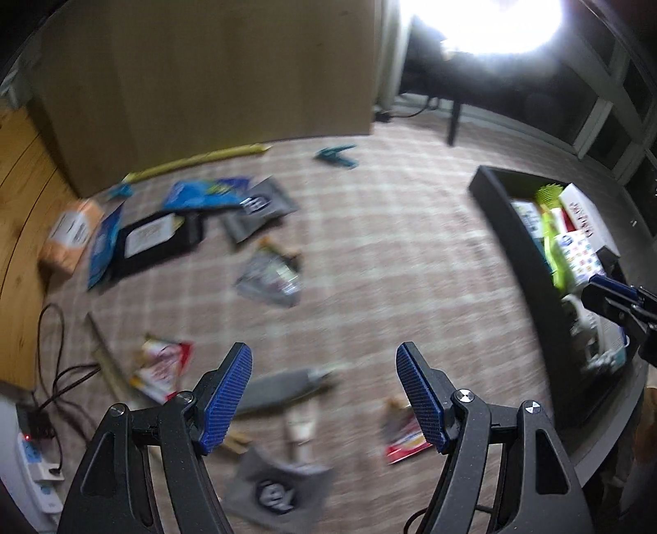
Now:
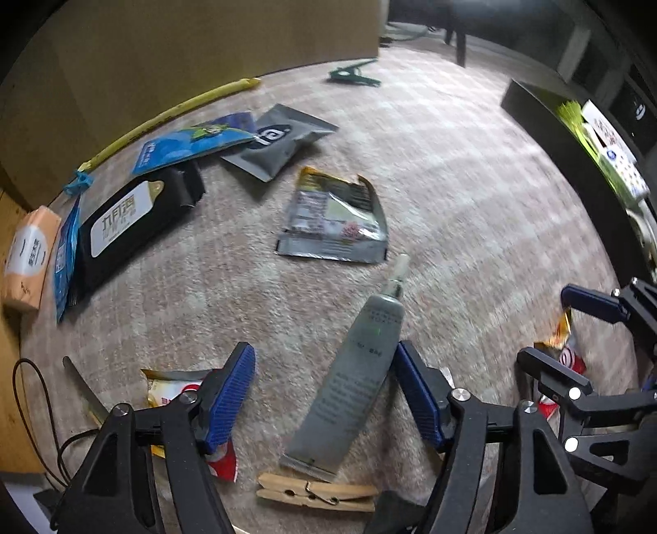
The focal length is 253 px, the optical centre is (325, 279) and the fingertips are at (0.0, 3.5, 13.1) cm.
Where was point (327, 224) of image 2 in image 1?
[263, 279]
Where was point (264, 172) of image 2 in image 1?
[243, 232]
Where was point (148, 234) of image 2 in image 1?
[165, 253]
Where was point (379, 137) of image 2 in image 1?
[330, 218]
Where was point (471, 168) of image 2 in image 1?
[396, 249]
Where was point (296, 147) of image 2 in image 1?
[266, 220]
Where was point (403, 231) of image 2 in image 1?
[312, 291]
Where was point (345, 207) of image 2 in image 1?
[276, 270]
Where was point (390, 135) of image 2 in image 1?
[339, 217]
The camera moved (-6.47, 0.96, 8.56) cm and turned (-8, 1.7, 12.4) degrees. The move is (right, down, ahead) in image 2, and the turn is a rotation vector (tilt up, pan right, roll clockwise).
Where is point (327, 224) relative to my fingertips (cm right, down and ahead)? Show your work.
Same point in image 1: (263, 279)
Lens distortion: small
Without the rotation = (263, 279) rotated by (8, -1.7, -12.4) degrees = (252, 258)
Parallax in x = 252 − 327 = -75 px
Pixels from centre = 252 − 325 = -73 px
Depth = (focal length × move right − pixels from centre × move ahead) / parallax = (253 × (-6.47) − (-73) × 8.56) / (-75) = (-1636.91 − (-624.88)) / (-75) = -1012.03 / (-75) = 13.5 cm
Right of the camera = (x − centre x) × depth / focal length = (327 − 325) × 13.5 / 253 = 0.1 cm
Down from the camera = (y − centre y) × depth / focal length = (224 − 279) × 13.5 / 253 = -2.9 cm
Offset = (right, down, depth) − fingertips = (0.1, -2.9, 13.5) − (0.0, 3.5, 13.1) = (0.1, -6.4, 0.4) cm
Would closing now pinch that exact spot? no
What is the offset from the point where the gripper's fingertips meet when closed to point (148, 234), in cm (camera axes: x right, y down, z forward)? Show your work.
Same point in image 1: (165, 253)
Lens distortion: too large to triangulate
Estimated depth ≈ 14.0 cm
Right of the camera ≈ -12.1 cm
Down from the camera ≈ -3.1 cm
Offset = (right, down, depth) − fingertips = (-12.1, -3.1, 14.0) − (0.0, 3.5, 13.1) = (-12.1, -6.6, 0.9) cm
Would closing now pinch that exact spot? no
